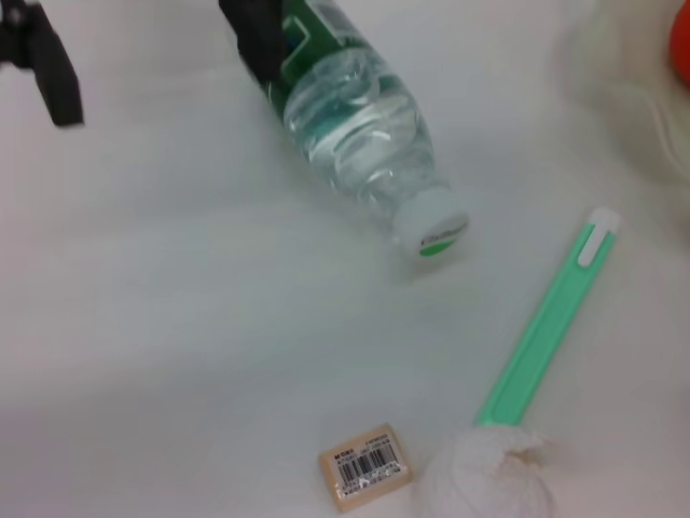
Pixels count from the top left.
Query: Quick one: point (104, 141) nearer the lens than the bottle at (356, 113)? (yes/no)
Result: No
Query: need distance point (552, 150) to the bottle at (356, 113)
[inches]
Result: ~4.7 inches
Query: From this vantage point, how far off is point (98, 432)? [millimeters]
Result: ~275 millimeters
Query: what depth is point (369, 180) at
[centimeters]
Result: ~28.8 centimeters
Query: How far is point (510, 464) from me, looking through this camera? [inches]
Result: ~10.4 inches
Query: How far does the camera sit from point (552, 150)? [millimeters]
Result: ~346 millimeters
